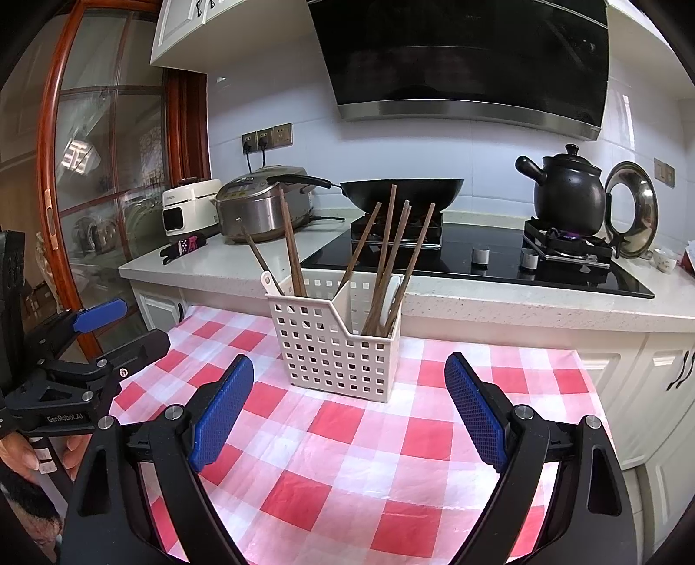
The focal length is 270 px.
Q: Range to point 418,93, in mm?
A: 626 millimetres.
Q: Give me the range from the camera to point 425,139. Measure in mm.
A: 788 millimetres.
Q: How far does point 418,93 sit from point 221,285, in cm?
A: 74.9 centimetres.
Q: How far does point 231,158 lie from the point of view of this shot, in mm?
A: 1045 millimetres.
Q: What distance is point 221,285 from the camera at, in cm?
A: 52.1 centimetres.
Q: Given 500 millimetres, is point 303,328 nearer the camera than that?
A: Yep.
